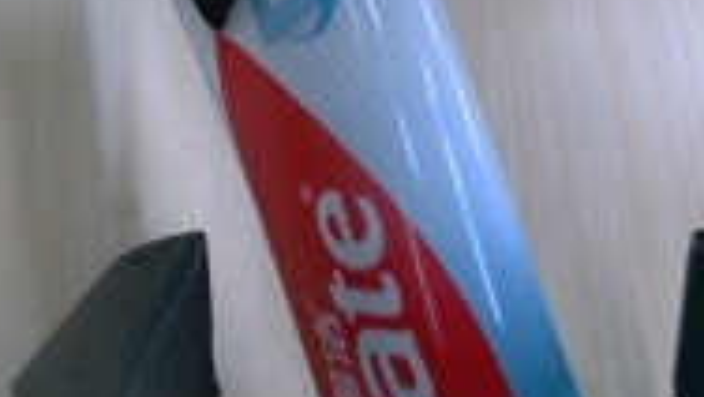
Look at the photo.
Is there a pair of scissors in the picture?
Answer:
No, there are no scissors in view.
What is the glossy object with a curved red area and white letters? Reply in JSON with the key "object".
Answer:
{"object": "toothpaste tube"}
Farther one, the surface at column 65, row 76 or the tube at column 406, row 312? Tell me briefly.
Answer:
It's the surface at column 65, row 76.
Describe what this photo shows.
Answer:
A shiny tube in red, white and blue lies at an angle across a pale surface with a faint wood-like grain. Part of its lettering can be seen. Dark gripper fingers show at the left and right edges.
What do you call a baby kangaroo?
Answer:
A joey
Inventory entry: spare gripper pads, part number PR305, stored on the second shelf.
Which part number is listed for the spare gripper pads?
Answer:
PR305
